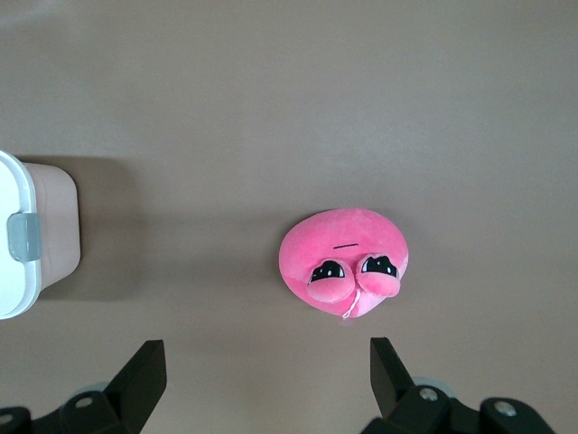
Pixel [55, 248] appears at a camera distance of 21 inches.
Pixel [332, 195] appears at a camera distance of 23 inches.
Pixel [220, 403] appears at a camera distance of 26 inches.
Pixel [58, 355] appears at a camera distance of 26 inches.
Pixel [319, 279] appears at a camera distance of 17 inches.
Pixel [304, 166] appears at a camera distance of 23 inches.
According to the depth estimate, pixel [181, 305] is 25 inches from the camera.
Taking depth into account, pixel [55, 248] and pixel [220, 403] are 16 inches apart.
